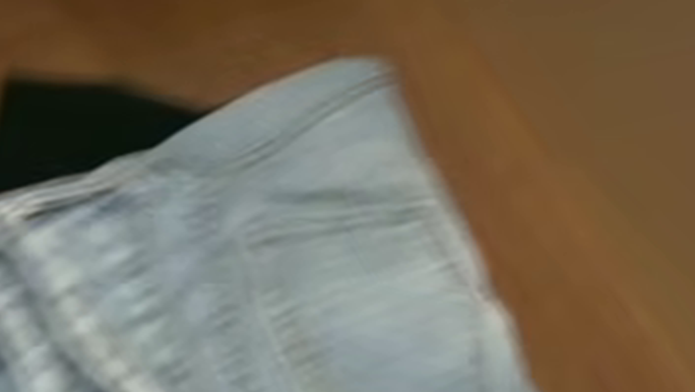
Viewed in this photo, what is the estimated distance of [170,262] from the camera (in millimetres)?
282

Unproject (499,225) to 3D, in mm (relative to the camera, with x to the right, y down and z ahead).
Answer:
(116, 24, 491)

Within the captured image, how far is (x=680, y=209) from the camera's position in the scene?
0.47 meters

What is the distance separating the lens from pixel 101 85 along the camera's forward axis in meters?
0.38

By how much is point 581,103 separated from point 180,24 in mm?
294

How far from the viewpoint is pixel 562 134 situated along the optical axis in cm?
51.2

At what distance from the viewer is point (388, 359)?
31.5 cm

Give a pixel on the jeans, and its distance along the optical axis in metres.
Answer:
(284,339), 0.296 metres

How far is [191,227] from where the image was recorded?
0.941 ft

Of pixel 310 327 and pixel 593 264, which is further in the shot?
pixel 593 264

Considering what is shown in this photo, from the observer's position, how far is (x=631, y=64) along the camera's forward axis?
44.8cm

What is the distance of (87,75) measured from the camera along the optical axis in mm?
381

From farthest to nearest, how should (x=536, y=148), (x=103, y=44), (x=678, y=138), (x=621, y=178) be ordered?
1. (x=536, y=148)
2. (x=621, y=178)
3. (x=678, y=138)
4. (x=103, y=44)

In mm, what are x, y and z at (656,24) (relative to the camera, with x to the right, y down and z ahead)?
(200, -110, 425)

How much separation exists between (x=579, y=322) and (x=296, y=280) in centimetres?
27.9

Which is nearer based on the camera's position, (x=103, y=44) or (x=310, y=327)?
(x=310, y=327)

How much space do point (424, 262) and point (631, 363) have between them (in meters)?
0.26

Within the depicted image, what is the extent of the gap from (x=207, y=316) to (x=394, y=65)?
28.8 centimetres
